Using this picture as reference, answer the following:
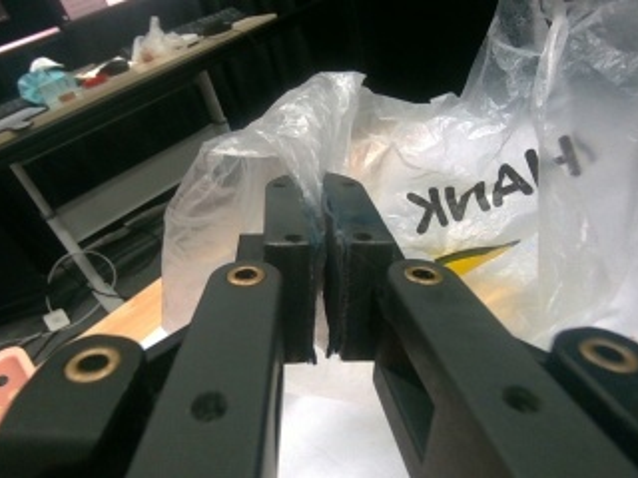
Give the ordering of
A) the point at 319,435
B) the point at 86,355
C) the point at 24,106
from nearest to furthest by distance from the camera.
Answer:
the point at 86,355 < the point at 319,435 < the point at 24,106

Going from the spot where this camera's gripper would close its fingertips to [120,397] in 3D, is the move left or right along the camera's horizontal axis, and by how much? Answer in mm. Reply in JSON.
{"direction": "left", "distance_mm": 22}

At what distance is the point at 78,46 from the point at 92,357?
1622 millimetres

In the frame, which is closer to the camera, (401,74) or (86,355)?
(86,355)

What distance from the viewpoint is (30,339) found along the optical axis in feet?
4.848

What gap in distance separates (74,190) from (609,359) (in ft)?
5.559

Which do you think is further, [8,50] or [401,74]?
[401,74]

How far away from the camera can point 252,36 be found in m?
1.197

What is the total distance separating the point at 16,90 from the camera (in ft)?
4.206

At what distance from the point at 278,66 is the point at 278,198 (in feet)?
7.471

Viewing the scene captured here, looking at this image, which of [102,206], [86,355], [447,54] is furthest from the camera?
[102,206]

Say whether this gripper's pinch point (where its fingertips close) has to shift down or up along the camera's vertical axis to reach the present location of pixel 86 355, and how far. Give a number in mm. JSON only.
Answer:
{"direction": "down", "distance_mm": 21}

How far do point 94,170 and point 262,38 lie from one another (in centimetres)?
78.9

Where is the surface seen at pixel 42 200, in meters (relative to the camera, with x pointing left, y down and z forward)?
(0.920, -0.130, 1.373)

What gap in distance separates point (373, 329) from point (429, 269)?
0.019 m

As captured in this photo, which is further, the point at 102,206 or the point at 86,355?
the point at 102,206

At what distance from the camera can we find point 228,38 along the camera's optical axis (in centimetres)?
118.6

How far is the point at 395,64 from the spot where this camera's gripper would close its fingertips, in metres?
1.552

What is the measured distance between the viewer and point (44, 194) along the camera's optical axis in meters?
1.403

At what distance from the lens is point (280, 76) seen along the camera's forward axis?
2241mm

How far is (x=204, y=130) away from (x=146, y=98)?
0.729m

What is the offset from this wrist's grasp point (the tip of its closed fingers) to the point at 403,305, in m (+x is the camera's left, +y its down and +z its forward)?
(-0.017, 0.016, -0.034)

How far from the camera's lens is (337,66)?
4.905ft

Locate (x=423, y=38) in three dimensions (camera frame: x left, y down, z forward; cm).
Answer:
(-32.9, -63.5, 139.4)

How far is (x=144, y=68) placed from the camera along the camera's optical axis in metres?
1.154

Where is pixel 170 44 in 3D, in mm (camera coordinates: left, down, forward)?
(437, -572, 1240)

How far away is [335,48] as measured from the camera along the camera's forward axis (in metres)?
1.453
